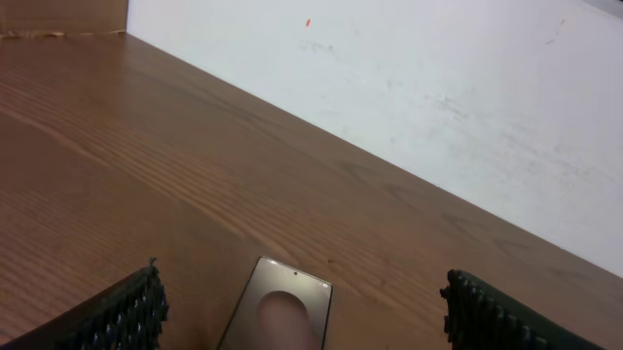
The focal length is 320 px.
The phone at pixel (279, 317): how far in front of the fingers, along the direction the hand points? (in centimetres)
11.6cm forward.
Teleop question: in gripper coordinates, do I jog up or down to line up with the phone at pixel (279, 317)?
Down.
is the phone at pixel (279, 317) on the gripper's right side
no
